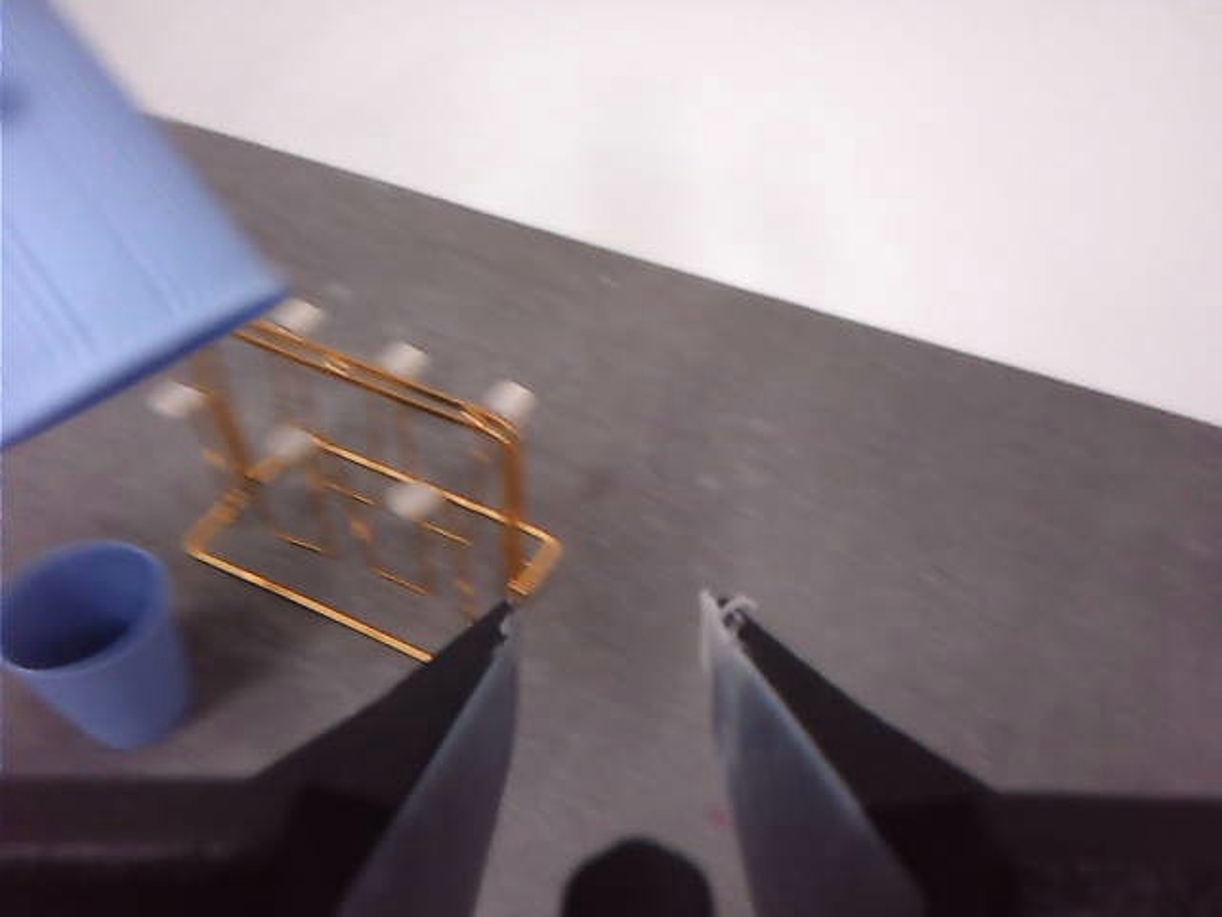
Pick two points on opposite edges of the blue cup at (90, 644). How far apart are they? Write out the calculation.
Physical span ≈ 11.5 cm
Edge pixels: (69, 547), (112, 745)
Span in pixels = √((112 − 69)² + (745 − 547)²) = 203 px
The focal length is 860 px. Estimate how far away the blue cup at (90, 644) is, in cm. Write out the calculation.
Distance from the camera = focal length × physical span ÷ span in pixels = 860 × 11.5 ÷ 203 = 48.7 cm
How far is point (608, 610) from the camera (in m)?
0.59
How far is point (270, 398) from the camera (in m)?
0.69
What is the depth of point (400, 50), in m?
0.83
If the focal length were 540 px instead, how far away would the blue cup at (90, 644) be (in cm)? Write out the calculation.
Distance from the camera = focal length × physical span ÷ span in pixels = 540 × 11.5 ÷ 203 = 30.6 cm
